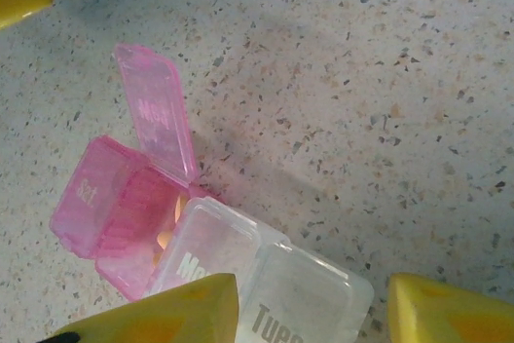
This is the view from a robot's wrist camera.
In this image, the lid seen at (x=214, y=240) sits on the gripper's left.
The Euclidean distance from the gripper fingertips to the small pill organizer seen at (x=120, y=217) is 74 mm.
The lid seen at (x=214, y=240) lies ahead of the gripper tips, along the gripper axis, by 18 mm.
